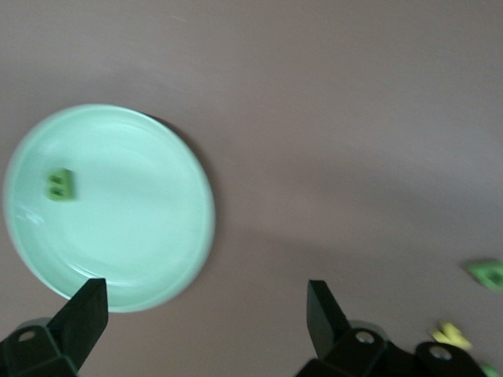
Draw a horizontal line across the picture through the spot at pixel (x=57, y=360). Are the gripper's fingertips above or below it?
In the picture, the gripper's fingertips are above the spot at pixel (x=57, y=360).
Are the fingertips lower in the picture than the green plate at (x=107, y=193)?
Yes.
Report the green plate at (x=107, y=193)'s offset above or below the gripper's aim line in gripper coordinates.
Move the gripper 0.9 in up.
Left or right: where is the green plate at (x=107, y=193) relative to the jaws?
Going by the photo, left.
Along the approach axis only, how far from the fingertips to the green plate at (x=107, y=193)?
That'd be 7.0 in.
